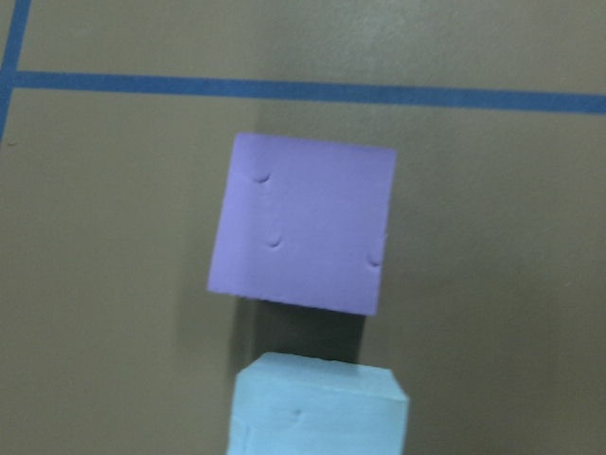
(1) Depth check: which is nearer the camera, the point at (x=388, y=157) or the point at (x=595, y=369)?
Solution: The point at (x=388, y=157)
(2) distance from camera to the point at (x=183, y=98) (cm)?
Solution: 23.6 cm
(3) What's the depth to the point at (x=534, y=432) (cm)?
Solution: 19.5 cm
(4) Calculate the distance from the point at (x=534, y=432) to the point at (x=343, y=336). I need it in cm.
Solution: 9.5 cm
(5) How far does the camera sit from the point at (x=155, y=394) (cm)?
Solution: 21.4 cm
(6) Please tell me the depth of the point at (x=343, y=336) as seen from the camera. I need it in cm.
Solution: 21.0 cm
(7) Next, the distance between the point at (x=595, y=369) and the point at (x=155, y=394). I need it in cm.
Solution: 20.6 cm
